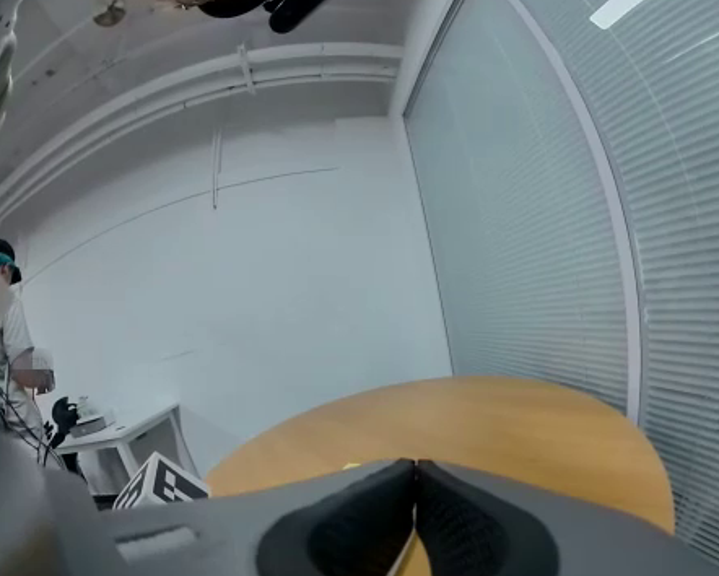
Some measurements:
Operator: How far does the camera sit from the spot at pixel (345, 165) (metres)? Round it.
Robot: I'd say 1.86 m.
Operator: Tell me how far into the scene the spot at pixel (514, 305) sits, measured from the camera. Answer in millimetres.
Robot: Its depth is about 791 mm.
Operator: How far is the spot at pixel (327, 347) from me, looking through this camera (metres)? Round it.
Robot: Approximately 1.63 m.
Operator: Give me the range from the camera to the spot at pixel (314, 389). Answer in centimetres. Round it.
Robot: Looks like 158 cm.
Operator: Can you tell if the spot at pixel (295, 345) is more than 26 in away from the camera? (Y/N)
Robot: Y
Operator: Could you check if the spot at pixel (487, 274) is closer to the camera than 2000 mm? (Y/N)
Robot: Y
